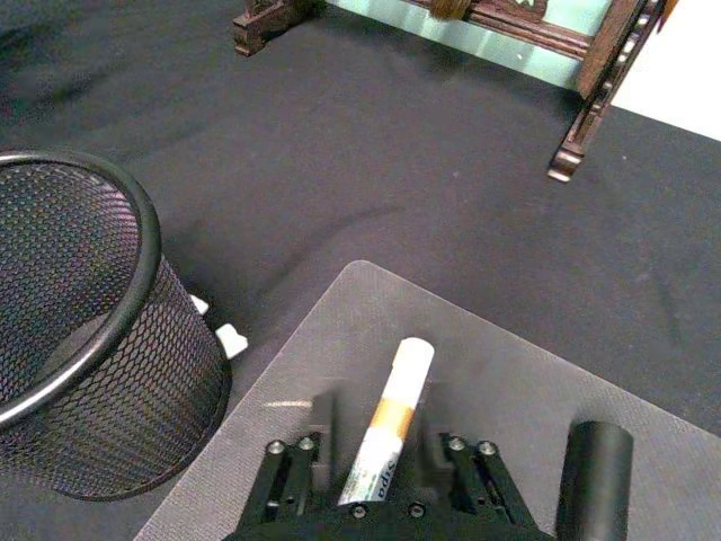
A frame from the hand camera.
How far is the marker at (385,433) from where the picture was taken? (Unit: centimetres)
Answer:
16.6 cm.
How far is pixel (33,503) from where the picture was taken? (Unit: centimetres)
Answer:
16.7 cm.
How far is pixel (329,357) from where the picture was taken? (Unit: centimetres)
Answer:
19.9 cm.
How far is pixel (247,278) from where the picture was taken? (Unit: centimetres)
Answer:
22.5 cm.
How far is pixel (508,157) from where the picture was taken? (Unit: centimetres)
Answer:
28.1 cm.
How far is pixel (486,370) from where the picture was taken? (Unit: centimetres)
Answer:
19.7 cm.
